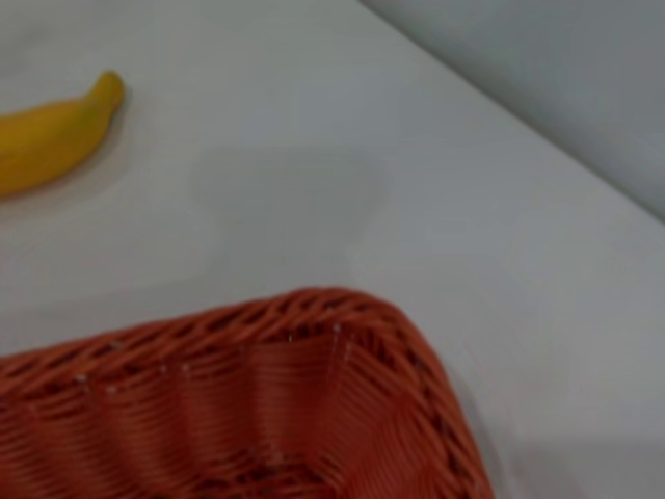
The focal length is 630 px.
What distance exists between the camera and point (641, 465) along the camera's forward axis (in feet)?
0.96

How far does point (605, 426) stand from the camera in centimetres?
30.2

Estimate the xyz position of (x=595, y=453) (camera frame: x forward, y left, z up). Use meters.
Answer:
(0.294, -0.119, -0.094)

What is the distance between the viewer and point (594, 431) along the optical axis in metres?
0.30

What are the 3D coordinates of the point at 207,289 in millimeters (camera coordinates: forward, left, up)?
(324, 68, -20)

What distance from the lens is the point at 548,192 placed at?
1.217 ft

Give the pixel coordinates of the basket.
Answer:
[313, 311]

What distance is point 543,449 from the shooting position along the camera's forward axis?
11.56 inches

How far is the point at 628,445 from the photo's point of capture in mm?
297

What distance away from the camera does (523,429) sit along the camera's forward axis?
298mm

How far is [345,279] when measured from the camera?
0.33m
